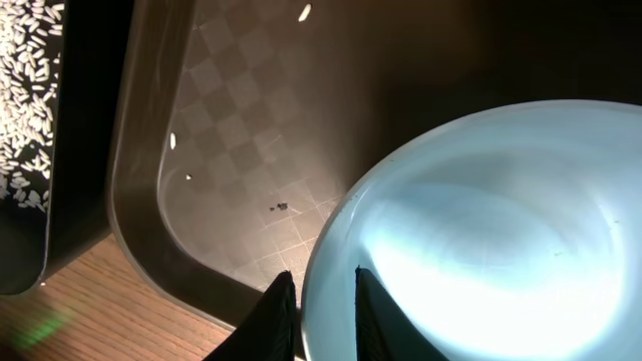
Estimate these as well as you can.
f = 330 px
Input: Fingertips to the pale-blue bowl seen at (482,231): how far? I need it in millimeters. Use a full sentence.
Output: The gap between the jaw tips and the pale-blue bowl seen at (482,231) is about 62 millimetres.
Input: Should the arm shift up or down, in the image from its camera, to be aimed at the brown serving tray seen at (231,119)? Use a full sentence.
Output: Judging by the wrist camera, the tool tip reaches alignment with the brown serving tray seen at (231,119) by moving up.
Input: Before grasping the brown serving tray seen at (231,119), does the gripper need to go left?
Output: Yes.
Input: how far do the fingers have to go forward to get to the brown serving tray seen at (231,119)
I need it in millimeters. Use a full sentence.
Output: In the gripper's forward direction, the gap from the tips to the brown serving tray seen at (231,119) measures 62 millimetres.
